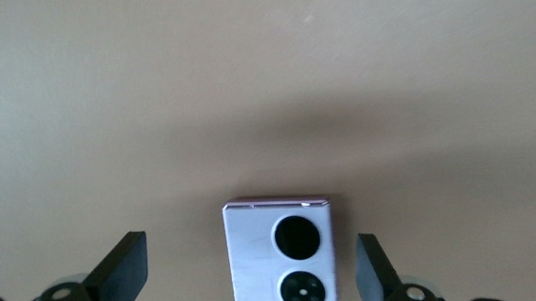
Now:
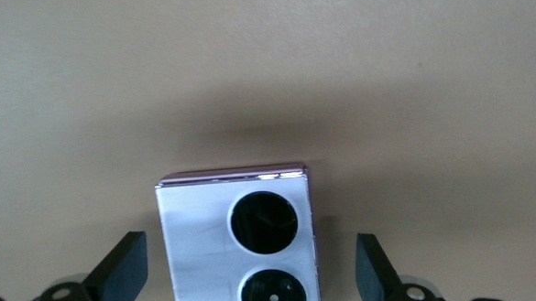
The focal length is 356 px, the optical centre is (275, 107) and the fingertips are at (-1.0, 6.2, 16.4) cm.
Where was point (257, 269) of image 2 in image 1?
[292, 270]
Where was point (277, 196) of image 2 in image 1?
[307, 219]
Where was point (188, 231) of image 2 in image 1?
[243, 241]
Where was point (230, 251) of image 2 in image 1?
[273, 256]
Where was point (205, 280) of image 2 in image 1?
[255, 276]
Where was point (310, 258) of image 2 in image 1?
[330, 264]
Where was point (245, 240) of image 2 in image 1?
[283, 248]
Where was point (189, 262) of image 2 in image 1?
[243, 262]
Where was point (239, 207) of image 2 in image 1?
[280, 225]
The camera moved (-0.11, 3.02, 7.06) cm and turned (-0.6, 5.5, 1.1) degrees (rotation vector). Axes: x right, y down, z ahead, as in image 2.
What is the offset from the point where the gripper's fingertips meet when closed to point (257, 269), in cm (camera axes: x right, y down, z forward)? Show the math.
In image 1: (292, 270)
Lens distortion: small
Without the rotation = (292, 270) rotated by (0.6, -5.5, -1.1) degrees = (261, 265)
Parallax in x = 261 - 257 = 4 px, too small to triangulate
Depth: about 17.2 cm
Right of the camera = (x - centre x) * depth / focal length = (257 - 275) * 17.2 / 356 = -0.9 cm
Down from the camera = (y - centre y) * depth / focal length = (269 - 107) * 17.2 / 356 = 7.8 cm
Offset = (right, down, depth) - fingertips = (-0.9, 7.8, 17.2) - (-1.0, 6.2, 16.4) = (0.1, 1.6, 0.8) cm
If I closed now, would that point be between the fingertips? maybe
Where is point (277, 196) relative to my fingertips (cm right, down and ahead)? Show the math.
In image 1: (307, 219)
Lens distortion: small, but there's too little parallax to triangulate reliably
Depth: about 16.6 cm
Right of the camera = (x - centre x) * depth / focal length = (277 - 275) * 16.6 / 356 = 0.1 cm
Down from the camera = (y - centre y) * depth / focal length = (196 - 107) * 16.6 / 356 = 4.2 cm
Offset = (right, down, depth) - fingertips = (0.1, 4.2, 16.6) - (-1.0, 6.2, 16.4) = (1.1, -2.0, 0.2) cm
If I closed now, would that point be between the fingertips? no
